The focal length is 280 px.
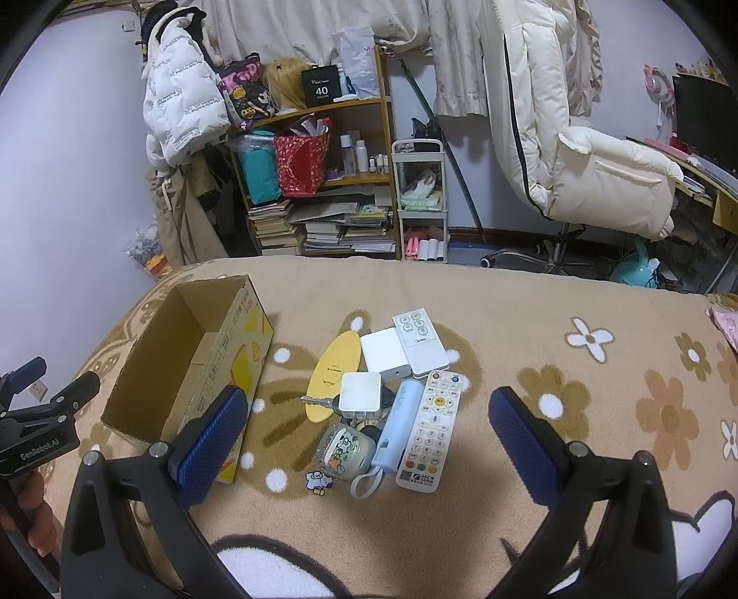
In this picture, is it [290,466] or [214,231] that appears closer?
[290,466]

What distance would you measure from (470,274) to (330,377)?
12.34 inches

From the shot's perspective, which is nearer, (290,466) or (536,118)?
(290,466)

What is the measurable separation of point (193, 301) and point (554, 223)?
1536mm

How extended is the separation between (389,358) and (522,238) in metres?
1.30

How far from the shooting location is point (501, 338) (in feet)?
1.21

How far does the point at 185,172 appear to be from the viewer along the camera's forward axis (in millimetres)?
987

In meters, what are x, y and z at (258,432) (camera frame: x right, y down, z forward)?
(-0.133, 0.154, 0.305)

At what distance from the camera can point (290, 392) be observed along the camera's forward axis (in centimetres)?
34.7

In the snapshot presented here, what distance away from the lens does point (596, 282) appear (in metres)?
0.43

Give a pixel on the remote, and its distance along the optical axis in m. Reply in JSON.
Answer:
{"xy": [429, 431], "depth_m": 0.270}

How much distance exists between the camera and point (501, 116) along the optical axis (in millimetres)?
591

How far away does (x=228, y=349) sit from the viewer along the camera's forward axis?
0.947ft

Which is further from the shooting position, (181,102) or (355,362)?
(181,102)

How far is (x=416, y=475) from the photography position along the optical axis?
0.774 ft

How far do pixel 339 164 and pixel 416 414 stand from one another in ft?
3.54

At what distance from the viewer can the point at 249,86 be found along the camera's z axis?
2.707ft

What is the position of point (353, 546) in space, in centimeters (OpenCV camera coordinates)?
(-1.3, 22.6, 19.7)
